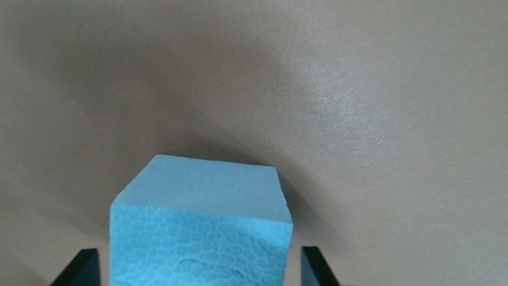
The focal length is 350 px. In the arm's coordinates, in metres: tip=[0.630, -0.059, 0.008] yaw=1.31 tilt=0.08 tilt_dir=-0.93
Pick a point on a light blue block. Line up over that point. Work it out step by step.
Light blue block: pixel (200, 229)
Spot straight below the gripper: (200, 254)
Offset right in the image ≈ 0.005 m
Offset up in the image ≈ 0.038 m
Image right, in the arm's axes = (cos(yaw), sin(yaw)) = (cos(1.31), sin(1.31)) = (0.258, 0.966)
Image up, in the arm's axes = (-sin(yaw), cos(yaw)) = (-0.966, 0.258)
Move = offset right · image right + offset up · image up = 0.005 · (0.258, 0.966) + 0.038 · (-0.966, 0.258) = (-0.035, 0.015) m
Target = tip + move = (0.630, -0.059) + (-0.035, 0.015) = (0.595, -0.044) m
Distance to move = √((-0.035)² + 0.015²) = 0.038 m
Already lined up (within 0.02 m)? 0.038 ≥ 0.02, so no
